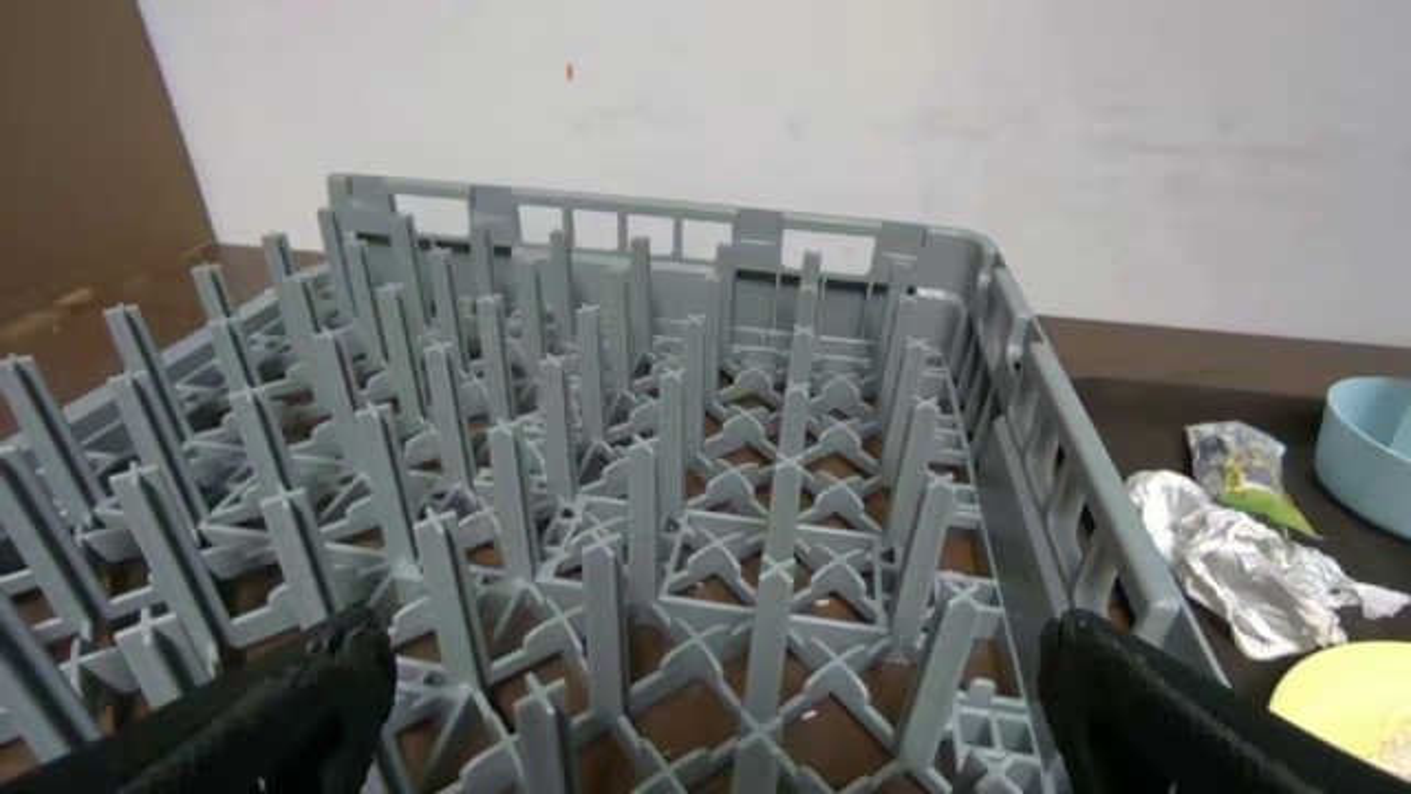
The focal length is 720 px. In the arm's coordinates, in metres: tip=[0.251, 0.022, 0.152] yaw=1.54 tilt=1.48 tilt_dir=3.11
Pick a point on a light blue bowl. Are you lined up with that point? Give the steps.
Light blue bowl: at (1359, 444)
Going straight down, the gripper lands: below the picture
Gap right in the picture ≈ 0.346 m
Gap up in the picture ≈ 0.242 m
Picture right, in the arm's axes = (cos(yaw), sin(yaw)) = (cos(1.54), sin(1.54)) = (0.031, 1.000)
Picture up, in the arm's axes = (-sin(yaw), cos(yaw)) = (-1.000, 0.031)
Move = gap right × picture right + gap up × picture up = 0.346 × (0.031, 1.000) + 0.242 × (-1.000, 0.031) = (-0.231, 0.354) m
Target = tip + move = (0.251, 0.022) + (-0.231, 0.354) = (0.020, 0.376) m
Length of the move = √((-0.231)² + 0.354²) = 0.423 m
Lined up (within 0.02 m)? 0.423 ≥ 0.02, so no
